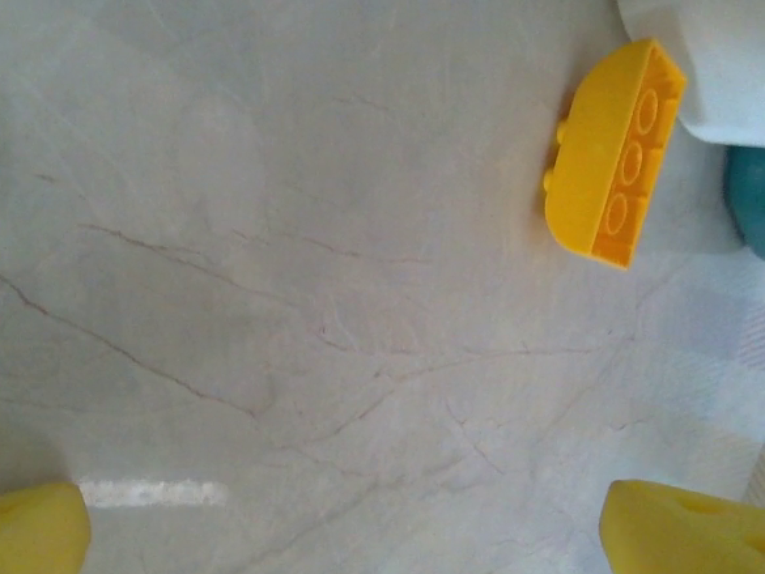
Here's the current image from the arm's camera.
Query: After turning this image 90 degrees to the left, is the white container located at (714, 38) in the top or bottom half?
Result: Top.
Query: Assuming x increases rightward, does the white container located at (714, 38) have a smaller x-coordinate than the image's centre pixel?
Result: No.
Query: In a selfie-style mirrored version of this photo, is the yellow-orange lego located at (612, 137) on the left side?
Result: Yes.
